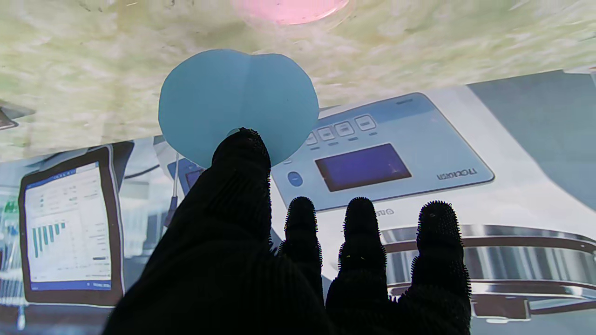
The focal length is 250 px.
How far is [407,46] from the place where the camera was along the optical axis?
0.236 m

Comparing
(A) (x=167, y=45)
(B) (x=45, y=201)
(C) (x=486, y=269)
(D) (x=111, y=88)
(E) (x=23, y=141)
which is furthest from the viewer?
(B) (x=45, y=201)

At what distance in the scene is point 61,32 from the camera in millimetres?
189

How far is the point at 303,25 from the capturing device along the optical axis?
7.85 inches

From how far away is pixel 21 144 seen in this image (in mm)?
418

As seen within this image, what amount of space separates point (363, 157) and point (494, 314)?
28.4 centimetres

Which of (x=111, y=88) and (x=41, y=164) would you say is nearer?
(x=111, y=88)

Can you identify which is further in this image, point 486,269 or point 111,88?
point 486,269

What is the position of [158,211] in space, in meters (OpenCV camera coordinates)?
(-0.293, 0.097, 0.542)

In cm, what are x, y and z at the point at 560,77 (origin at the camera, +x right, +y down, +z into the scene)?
(41.2, -13.8, 38.6)

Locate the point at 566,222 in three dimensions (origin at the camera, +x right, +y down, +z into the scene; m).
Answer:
(0.375, 0.077, 0.345)

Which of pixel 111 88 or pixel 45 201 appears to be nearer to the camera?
pixel 111 88

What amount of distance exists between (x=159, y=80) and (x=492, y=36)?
325 millimetres

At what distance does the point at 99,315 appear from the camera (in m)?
0.547

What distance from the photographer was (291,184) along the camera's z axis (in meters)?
0.462

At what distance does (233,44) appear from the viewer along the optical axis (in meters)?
0.216

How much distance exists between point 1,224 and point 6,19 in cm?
87.6

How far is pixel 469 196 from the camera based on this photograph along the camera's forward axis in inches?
15.05

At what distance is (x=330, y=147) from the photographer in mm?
458

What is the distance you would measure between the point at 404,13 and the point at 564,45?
0.638ft

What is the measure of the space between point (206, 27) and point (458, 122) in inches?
15.69

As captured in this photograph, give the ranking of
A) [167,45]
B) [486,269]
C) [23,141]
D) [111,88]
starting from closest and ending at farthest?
[167,45]
[111,88]
[486,269]
[23,141]

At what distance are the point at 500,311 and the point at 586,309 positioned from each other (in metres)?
0.101
